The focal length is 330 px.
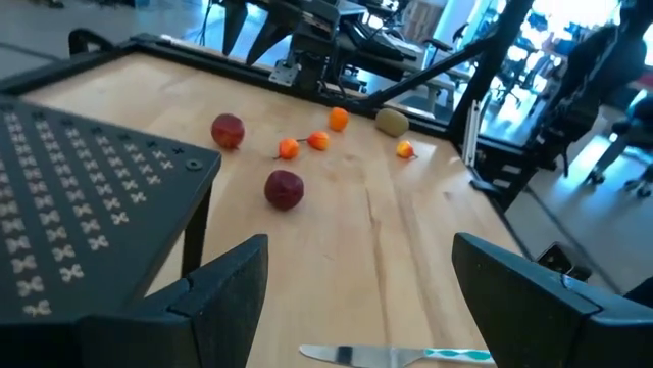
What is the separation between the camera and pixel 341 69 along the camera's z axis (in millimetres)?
1093

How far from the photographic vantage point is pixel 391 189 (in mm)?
515

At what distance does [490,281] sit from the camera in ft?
0.280

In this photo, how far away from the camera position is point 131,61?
63.4 centimetres

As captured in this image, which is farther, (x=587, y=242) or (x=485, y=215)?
(x=587, y=242)

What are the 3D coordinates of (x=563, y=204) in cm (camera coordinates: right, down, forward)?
(206.8, 15.5, 288.3)

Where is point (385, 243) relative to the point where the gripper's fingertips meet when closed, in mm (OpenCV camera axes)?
(58, 49, 292)

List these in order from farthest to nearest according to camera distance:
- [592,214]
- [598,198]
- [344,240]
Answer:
[598,198], [592,214], [344,240]

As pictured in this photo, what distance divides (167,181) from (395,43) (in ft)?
4.107

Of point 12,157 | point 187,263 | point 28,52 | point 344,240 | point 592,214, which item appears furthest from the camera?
point 592,214

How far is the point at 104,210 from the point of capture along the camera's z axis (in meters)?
0.144

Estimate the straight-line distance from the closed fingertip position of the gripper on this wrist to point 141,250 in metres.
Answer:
0.089

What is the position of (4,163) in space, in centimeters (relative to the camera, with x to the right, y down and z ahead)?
(-14.9, -1.1, 15.1)

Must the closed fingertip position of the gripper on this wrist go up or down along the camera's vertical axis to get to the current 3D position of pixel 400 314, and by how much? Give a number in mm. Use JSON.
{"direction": "down", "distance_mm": 104}

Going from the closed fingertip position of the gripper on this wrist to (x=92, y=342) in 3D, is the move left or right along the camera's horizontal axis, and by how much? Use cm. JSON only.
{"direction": "left", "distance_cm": 3.8}

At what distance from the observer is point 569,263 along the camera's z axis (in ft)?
1.294

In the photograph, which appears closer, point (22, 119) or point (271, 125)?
point (22, 119)

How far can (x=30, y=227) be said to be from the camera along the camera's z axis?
0.127 metres

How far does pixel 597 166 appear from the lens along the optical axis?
3.588 m

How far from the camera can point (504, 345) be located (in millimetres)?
80

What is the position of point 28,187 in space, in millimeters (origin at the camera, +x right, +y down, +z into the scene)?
(-131, 0, 143)

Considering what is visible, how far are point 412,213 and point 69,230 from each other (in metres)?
0.413

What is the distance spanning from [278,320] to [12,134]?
21.4cm

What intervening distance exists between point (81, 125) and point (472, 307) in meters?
0.223

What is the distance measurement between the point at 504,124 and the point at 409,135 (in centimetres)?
349.8

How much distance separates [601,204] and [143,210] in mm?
4018

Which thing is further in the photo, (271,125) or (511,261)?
(271,125)
